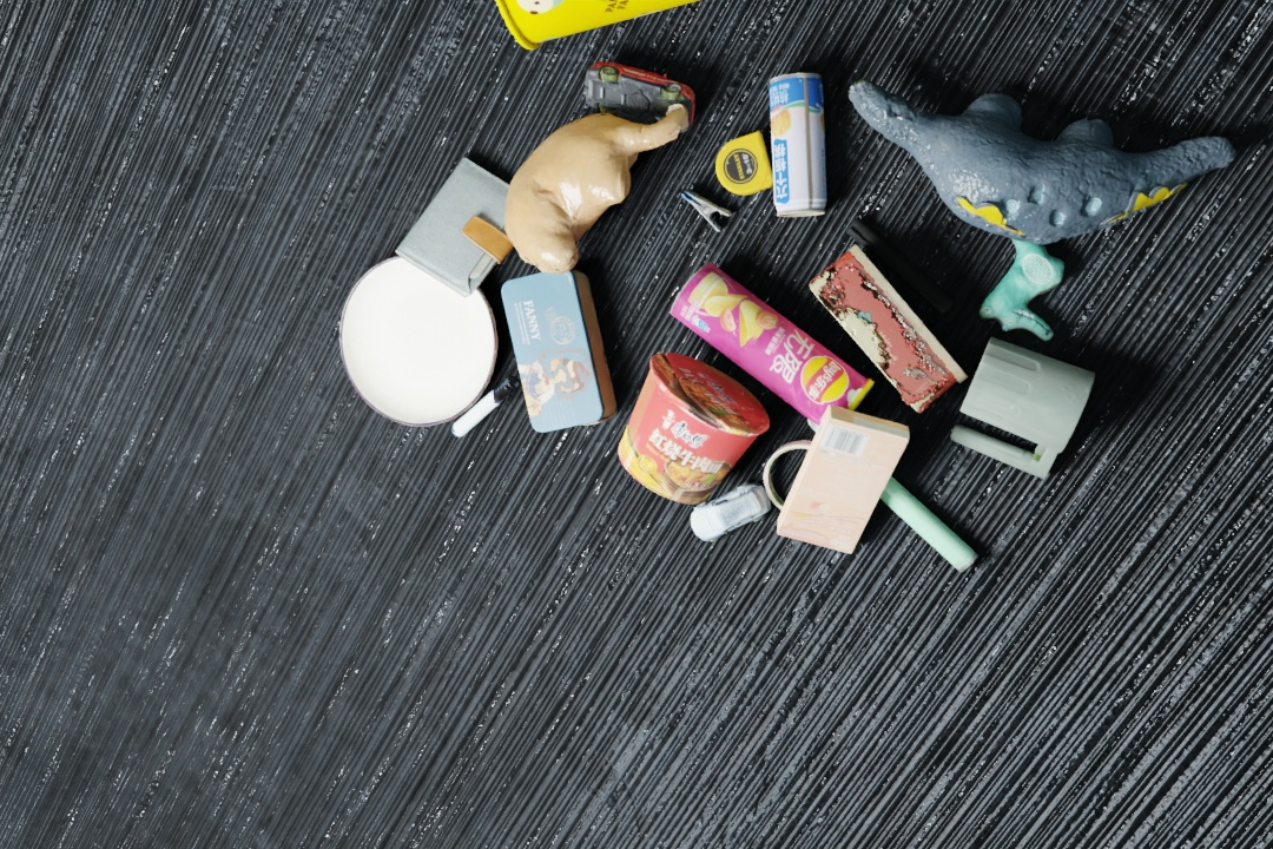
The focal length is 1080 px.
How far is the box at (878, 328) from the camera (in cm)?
106.5
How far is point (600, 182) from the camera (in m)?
1.061
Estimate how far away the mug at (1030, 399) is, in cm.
105.4
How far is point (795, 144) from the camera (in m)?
1.054
